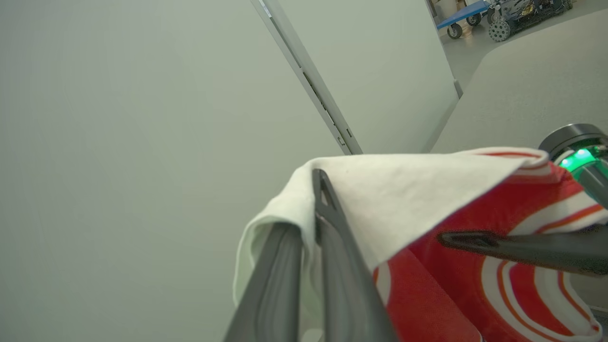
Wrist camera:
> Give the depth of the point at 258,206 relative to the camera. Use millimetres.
569mm.
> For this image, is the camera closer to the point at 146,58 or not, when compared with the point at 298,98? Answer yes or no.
yes
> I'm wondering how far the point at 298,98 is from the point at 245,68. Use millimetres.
My estimate is 166mm.
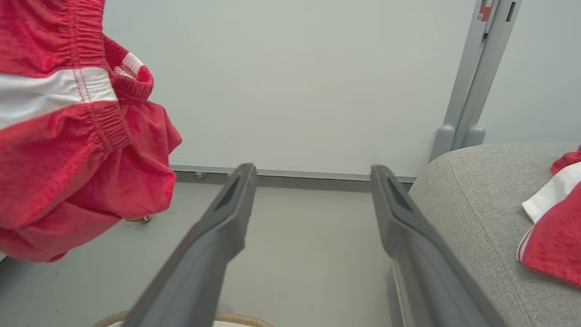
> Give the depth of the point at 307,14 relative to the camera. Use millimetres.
518mm.
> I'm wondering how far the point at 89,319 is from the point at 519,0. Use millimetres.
My estimate is 960mm.
